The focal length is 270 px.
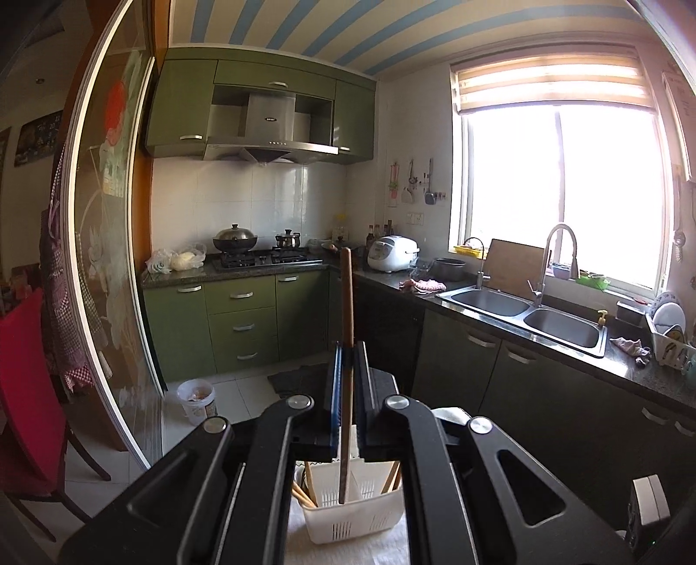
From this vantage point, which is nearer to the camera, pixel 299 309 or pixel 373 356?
pixel 373 356

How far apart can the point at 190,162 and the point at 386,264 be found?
1651 mm

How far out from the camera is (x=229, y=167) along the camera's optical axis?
5.982 feet

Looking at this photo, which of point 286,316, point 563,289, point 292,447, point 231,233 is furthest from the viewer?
point 286,316

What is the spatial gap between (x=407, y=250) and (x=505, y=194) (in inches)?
29.07

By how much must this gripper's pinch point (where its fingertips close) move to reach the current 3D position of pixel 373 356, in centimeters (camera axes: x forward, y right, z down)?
(141.6, 16.7, 38.8)

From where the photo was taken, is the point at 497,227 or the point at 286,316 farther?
the point at 286,316

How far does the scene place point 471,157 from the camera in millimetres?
1514

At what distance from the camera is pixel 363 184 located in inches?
88.09

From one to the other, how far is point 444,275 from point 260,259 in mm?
1212

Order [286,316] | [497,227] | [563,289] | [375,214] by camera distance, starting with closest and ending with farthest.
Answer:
[563,289] → [497,227] → [286,316] → [375,214]

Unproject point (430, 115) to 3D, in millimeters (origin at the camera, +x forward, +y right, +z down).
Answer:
(1584, 614, -1223)

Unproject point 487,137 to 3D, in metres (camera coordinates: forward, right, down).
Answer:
(1.379, 0.924, -0.959)

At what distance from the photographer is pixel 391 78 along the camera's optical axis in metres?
1.791

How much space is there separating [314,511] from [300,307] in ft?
5.476

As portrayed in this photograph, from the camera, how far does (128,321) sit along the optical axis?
993 mm

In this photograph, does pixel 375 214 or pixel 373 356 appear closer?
pixel 373 356

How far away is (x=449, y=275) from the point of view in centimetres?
150.2

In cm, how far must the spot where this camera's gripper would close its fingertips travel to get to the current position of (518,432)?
106.6

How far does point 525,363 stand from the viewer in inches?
29.78

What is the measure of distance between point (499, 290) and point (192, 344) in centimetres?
186.0

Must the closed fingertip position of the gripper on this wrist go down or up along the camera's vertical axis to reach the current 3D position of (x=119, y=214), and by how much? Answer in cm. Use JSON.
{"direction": "up", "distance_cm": 37.6}

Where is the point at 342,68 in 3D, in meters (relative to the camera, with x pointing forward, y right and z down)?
(1.664, -0.030, -1.764)

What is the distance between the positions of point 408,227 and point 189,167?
5.732 feet

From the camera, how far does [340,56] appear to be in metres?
1.474

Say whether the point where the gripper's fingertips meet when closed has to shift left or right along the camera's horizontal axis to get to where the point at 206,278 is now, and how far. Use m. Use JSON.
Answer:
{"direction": "left", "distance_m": 0.837}

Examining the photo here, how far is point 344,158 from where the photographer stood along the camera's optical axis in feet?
6.751
